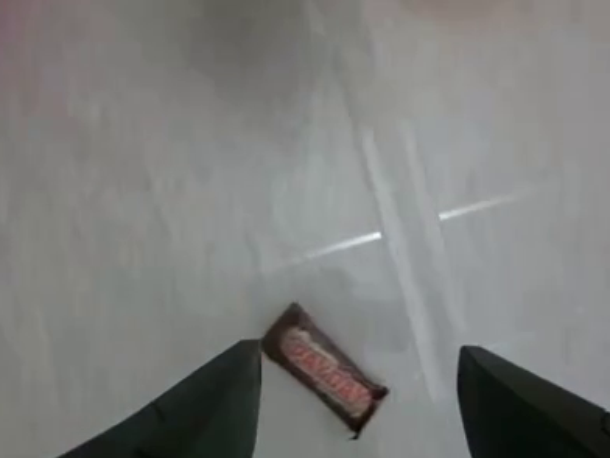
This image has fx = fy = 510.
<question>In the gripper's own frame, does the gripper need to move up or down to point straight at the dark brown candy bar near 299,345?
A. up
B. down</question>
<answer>B. down</answer>
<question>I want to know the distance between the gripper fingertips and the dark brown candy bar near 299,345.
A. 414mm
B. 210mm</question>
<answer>B. 210mm</answer>
